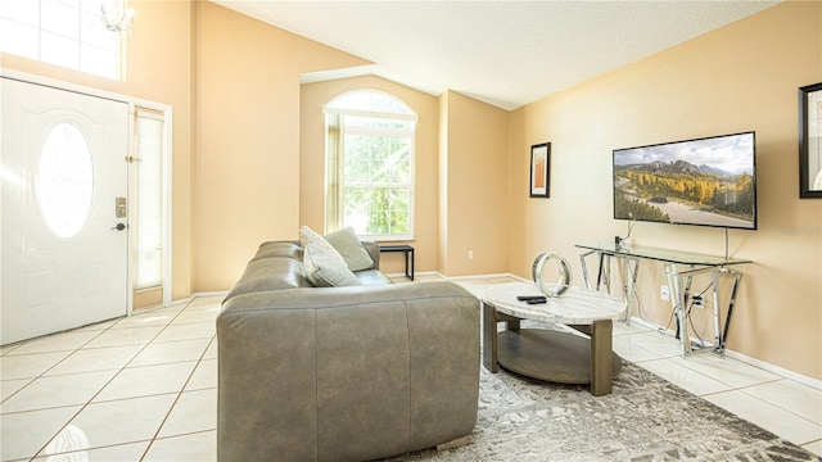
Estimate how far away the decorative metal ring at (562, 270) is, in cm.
253.9
